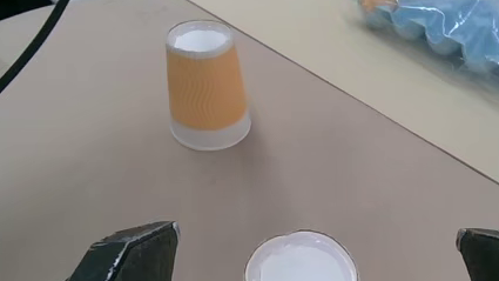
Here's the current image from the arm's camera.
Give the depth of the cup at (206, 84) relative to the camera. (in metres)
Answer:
roughly 0.356 metres
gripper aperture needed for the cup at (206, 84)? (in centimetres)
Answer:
roughly 5.9 centimetres
